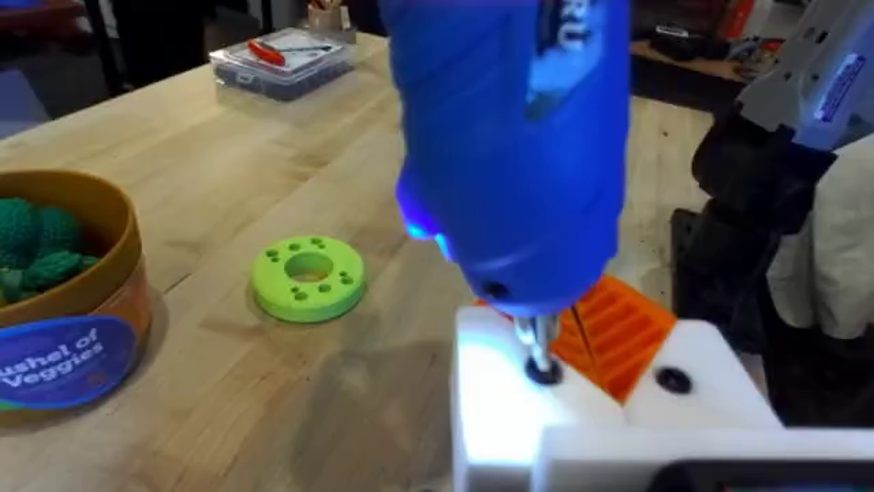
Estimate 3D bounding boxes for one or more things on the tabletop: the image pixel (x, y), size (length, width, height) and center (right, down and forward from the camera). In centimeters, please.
- green round disc: [312, 279], [8.7, 8.2, 2.0], [-10.2, 2.7, 39.5] cm

